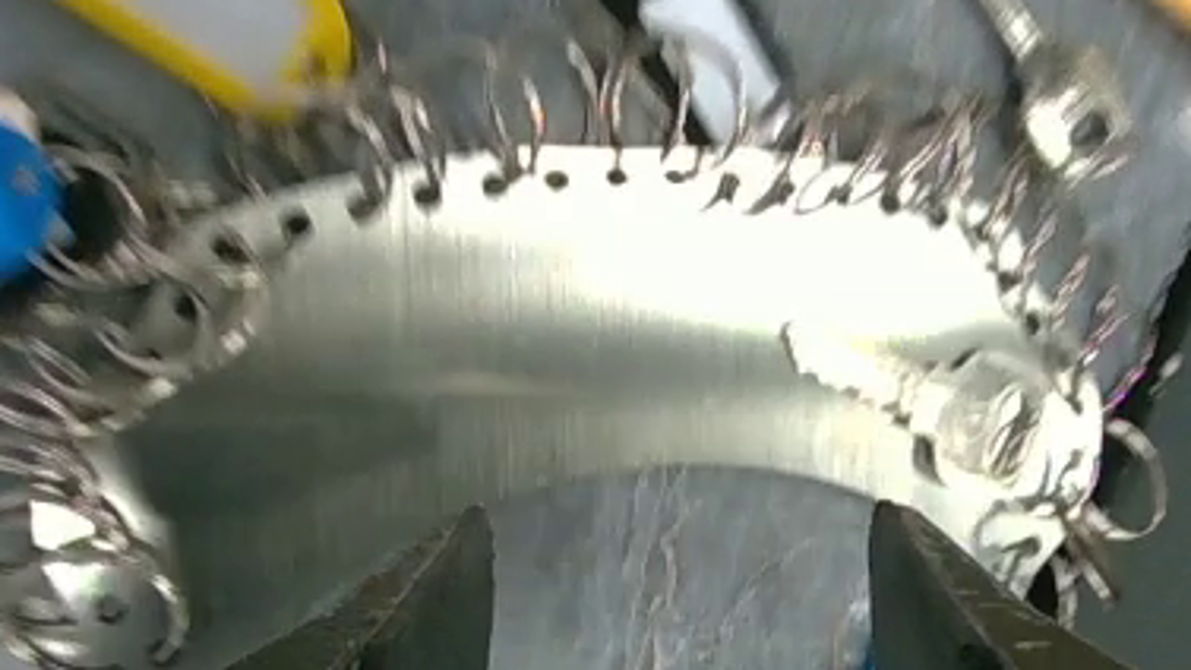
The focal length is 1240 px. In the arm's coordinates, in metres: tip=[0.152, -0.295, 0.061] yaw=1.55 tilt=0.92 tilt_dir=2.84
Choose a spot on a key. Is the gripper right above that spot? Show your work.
Key: at (1075, 118)
Going straight down, the gripper lands at: (572, 491)
Error right in the picture ≈ 0.096 m
Error up in the picture ≈ 0.065 m
Picture right, in the arm's axes = (cos(yaw), sin(yaw)) = (cos(1.55), sin(1.55)) = (0.021, 1.000)
Picture up, in the arm's axes = (-sin(yaw), cos(yaw)) = (-1.000, 0.021)
Move = error right × picture right + error up × picture up = 0.096 × (0.021, 1.000) + 0.065 × (-1.000, 0.021) = (-0.063, 0.097) m
Goal = tip + move = (0.152, -0.295) + (-0.063, 0.097) = (0.089, -0.198) m
Distance to move = √((-0.063)² + 0.097²) = 0.116 m
Lined up (within 0.02 m)? 0.116 ≥ 0.02, so no
